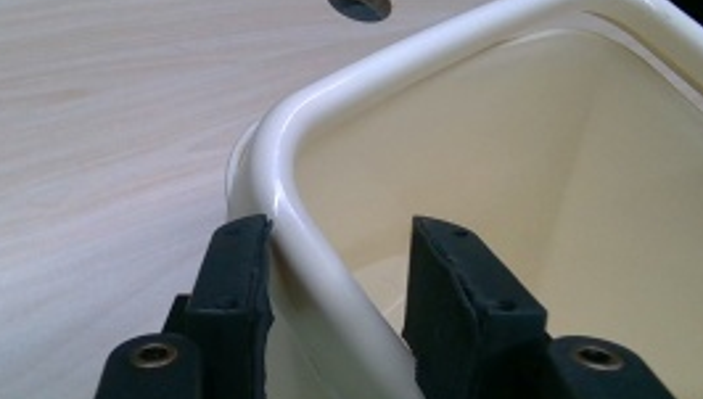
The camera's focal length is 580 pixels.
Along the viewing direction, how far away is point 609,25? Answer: approx. 19.4 centimetres
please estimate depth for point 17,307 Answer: approx. 23.1 centimetres
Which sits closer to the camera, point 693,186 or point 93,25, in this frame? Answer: point 693,186
